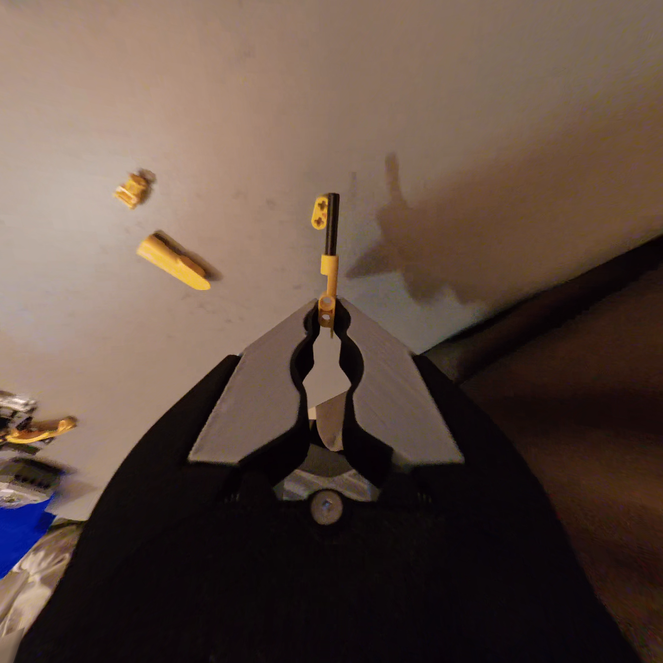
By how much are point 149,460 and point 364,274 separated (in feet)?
0.433

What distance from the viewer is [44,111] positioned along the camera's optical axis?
4.50 inches

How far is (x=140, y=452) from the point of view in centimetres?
6.6

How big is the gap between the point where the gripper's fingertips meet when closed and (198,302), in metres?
0.090

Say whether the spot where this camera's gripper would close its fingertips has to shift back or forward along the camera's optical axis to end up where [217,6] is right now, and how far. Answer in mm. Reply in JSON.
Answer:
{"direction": "back", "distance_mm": 59}

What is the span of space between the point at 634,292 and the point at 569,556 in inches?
6.14

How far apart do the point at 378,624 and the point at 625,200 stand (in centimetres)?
19.2

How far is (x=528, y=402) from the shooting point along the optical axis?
0.146 meters

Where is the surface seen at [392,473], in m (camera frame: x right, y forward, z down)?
(0.014, 0.062, 0.031)

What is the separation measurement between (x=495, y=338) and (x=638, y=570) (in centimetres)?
11.1

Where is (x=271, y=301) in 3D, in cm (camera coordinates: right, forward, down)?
(-3.8, 17.7, -1.9)

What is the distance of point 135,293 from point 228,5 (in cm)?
14.8

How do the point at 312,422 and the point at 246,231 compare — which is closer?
the point at 246,231

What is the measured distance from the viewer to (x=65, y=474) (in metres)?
0.380

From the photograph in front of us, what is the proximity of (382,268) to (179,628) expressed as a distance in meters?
0.153

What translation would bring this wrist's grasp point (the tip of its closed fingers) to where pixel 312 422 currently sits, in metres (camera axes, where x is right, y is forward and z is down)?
(-0.018, 0.114, 0.101)

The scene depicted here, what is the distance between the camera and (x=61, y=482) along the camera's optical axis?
401 mm

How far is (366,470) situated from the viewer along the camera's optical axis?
0.242 ft

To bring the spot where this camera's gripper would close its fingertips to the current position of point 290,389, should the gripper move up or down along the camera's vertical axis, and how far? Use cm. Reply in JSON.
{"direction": "down", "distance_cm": 3.2}

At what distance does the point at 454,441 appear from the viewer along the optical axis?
68 mm

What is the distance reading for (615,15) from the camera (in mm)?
93

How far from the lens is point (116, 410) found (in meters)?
0.268

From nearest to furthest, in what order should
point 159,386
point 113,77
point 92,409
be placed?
point 113,77 < point 159,386 < point 92,409

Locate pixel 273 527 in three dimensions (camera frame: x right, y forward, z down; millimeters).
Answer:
(-10, 49, 35)

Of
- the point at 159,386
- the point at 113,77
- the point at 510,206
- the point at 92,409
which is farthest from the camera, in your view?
the point at 92,409

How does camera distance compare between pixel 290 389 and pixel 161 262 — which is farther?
pixel 161 262

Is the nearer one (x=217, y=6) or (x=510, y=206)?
(x=217, y=6)
